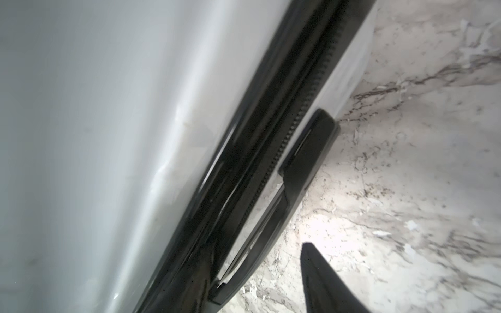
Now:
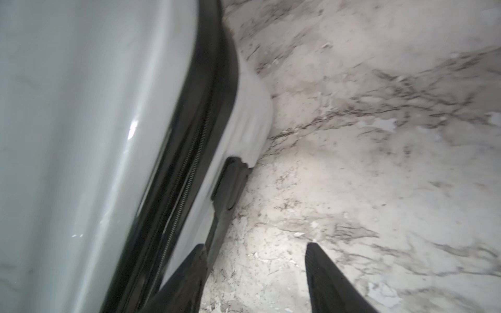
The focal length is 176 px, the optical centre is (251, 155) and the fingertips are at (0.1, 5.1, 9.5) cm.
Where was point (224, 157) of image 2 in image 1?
[316, 108]
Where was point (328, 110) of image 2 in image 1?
[477, 52]
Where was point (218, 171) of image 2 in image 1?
[304, 128]
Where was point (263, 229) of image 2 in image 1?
[325, 218]
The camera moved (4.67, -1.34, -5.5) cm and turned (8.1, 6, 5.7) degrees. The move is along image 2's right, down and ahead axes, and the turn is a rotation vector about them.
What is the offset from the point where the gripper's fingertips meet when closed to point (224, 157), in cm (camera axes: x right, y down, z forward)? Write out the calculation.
Same point in image 1: (316, 108)
Lens distortion: small
With the camera's turn undone = (316, 108) rotated by (-8.1, -6, -5.7) degrees = (291, 130)
Disparity in x = 291 − 224 = 67 px
Pixels from centre = 291 − 251 = 40 px
Depth = (focal length × move right − pixels from centre × move ahead) / disparity = (176 × 4.67 − 40 × (-5.5)) / 67 = (821.92 − (-220)) / 67 = 1041.92 / 67 = 15.6 cm
Right of the camera = (x − centre x) × depth / focal length = (224 − 251) × 15.6 / 176 = -2.4 cm
Down from the camera = (y − centre y) × depth / focal length = (157 − 155) × 15.6 / 176 = 0.2 cm
From the fingertips = (right, down, depth) − fingertips = (-2.4, 0.2, 15.6) − (0.1, 5.1, 9.5) = (-2.5, -4.9, 6.1) cm
Would closing now pinch that exact spot? no
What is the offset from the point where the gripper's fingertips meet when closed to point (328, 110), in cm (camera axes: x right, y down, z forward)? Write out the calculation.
Same point in image 1: (477, 52)
Lens distortion: small
With the camera's turn undone = (477, 52) rotated by (-8.1, -6, -5.7) degrees = (413, 75)
Disparity in x = 413 − 328 = 85 px
Pixels from centre = 413 − 251 = 162 px
Depth = (focal length × move right − pixels from centre × move ahead) / disparity = (176 × 4.67 − 162 × (-5.5)) / 85 = (821.92 − (-891)) / 85 = 1712.92 / 85 = 20.2 cm
Right of the camera ≈ 8.8 cm
Down from the camera ≈ -4.8 cm
From the fingertips = (right, down, depth) − fingertips = (8.8, -4.8, 20.2) − (0.1, 5.1, 9.5) = (8.7, -9.9, 10.7) cm
Would closing now pinch that exact spot? no
